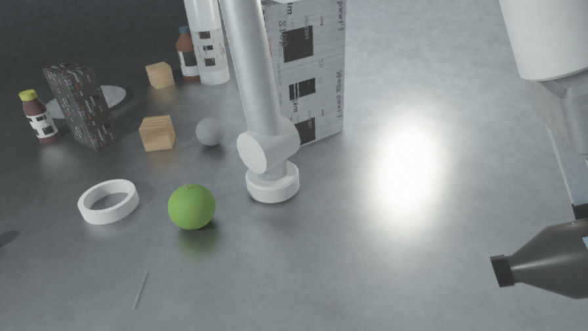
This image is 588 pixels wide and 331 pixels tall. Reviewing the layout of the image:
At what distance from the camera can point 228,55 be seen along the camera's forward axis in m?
1.300

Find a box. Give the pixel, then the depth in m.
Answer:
[308,63], 0.676 m

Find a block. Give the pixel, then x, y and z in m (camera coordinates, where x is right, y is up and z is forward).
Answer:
(157, 132), at (-0.289, 0.069, 0.762)

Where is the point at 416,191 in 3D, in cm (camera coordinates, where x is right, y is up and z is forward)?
(21.2, -4.5, 62.6)

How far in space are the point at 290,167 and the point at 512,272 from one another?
15.12 inches

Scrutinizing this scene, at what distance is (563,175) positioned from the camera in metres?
0.341

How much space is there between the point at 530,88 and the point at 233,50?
365mm

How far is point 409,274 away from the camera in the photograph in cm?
48.7

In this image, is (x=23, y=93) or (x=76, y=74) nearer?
(x=76, y=74)

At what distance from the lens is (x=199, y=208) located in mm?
545

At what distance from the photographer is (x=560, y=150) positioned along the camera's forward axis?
0.327 metres

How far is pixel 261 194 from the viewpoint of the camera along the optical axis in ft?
1.999

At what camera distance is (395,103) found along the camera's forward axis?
910 millimetres

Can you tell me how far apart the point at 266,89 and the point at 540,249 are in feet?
1.263

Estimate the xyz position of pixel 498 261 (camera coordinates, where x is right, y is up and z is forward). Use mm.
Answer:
(196, -92, 347)

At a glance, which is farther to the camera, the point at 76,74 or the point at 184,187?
the point at 76,74

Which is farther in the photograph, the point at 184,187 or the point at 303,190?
the point at 303,190

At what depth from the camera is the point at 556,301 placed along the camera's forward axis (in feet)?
1.449

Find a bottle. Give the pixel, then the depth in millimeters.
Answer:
(39,117), 808 millimeters

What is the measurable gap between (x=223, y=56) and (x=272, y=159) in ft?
1.967

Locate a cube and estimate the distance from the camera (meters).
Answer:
(160, 75), 1.062 meters
